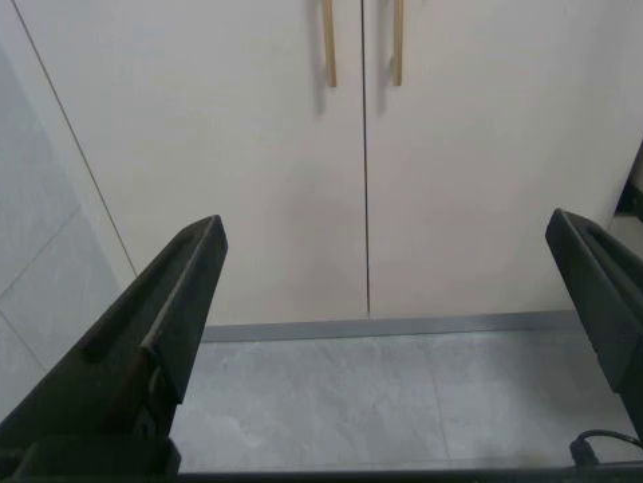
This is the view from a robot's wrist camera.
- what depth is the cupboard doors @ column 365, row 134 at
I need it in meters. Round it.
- The cupboard doors @ column 365, row 134 is at a depth of 0.61 m.
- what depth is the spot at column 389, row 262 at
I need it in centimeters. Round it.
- The spot at column 389, row 262 sits 76 cm from the camera.
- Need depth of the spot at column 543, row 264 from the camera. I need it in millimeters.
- The distance from the camera to the spot at column 543, row 264 is 747 mm.
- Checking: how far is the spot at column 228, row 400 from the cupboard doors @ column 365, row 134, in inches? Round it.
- Between the spot at column 228, row 400 and the cupboard doors @ column 365, row 134, the distance is 23 in.
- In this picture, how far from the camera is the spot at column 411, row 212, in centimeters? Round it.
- The camera sees the spot at column 411, row 212 at a depth of 69 cm.
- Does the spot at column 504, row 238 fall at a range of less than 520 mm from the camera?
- no
